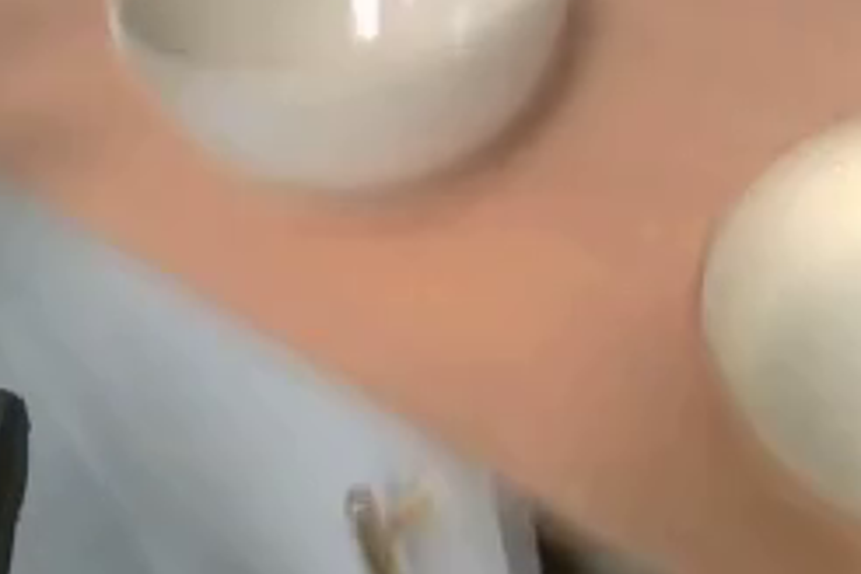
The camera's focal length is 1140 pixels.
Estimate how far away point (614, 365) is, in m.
0.33
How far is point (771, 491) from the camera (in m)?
0.29
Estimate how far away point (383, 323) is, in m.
0.36
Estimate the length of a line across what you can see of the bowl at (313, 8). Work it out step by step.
True span ≈ 15.1 cm
Edges: (110, 8), (565, 8)
Apparent span = 565 − 110 = 455 px
